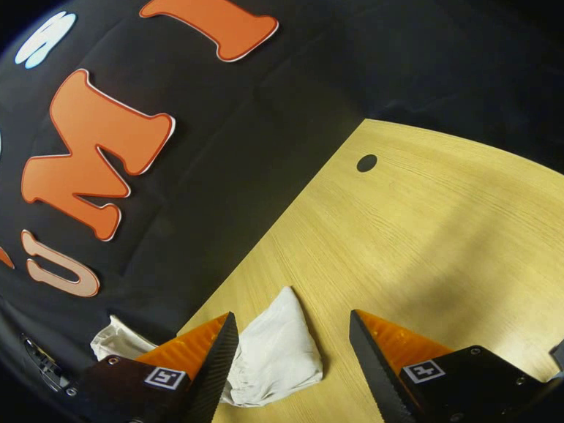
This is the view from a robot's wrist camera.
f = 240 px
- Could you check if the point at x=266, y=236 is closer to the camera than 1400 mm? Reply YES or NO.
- YES
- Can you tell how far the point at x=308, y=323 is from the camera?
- about 367 mm
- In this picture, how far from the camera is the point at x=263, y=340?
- about 387 mm
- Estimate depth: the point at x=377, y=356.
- about 81 mm
